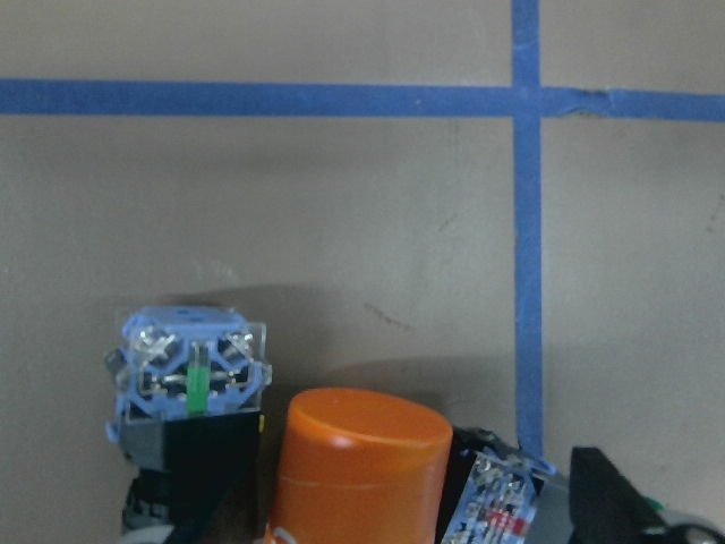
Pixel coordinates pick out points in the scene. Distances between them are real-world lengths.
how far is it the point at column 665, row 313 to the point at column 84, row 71 207 millimetres
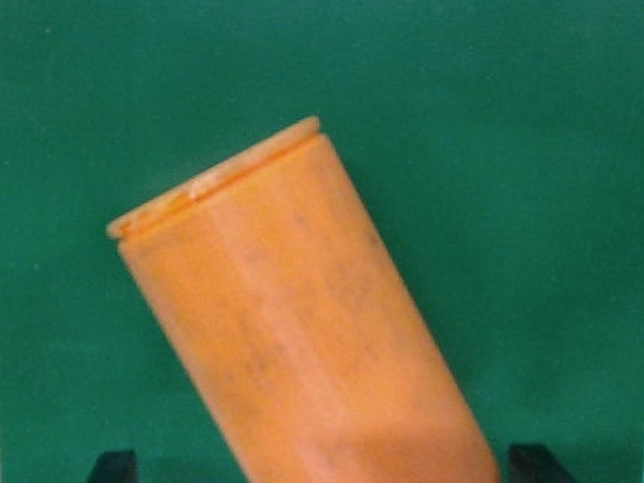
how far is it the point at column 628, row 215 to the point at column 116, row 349 116 millimetres
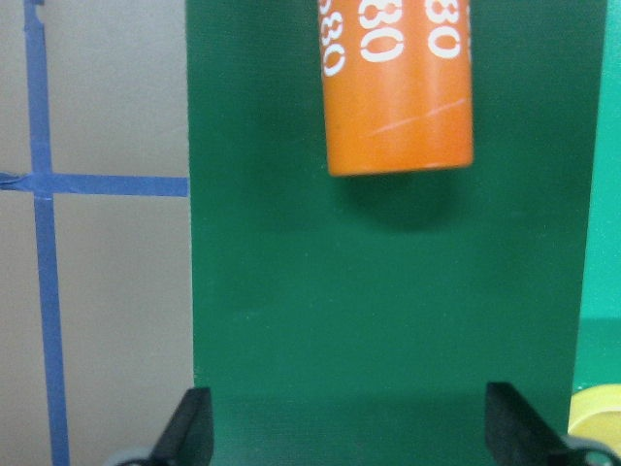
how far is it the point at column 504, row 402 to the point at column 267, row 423 91 millimetres
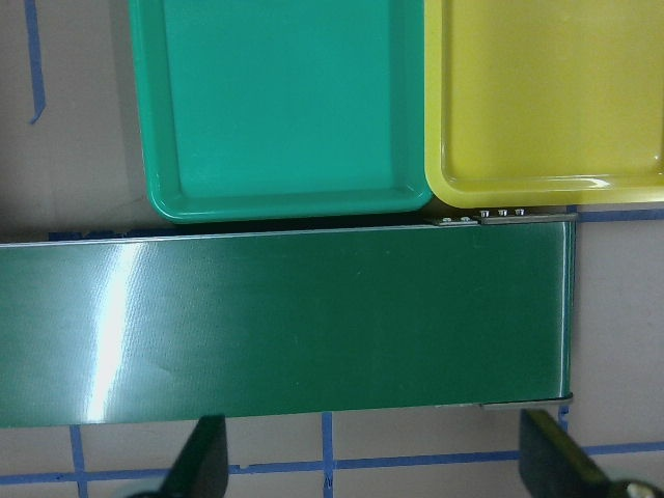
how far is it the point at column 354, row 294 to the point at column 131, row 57 281 millimetres
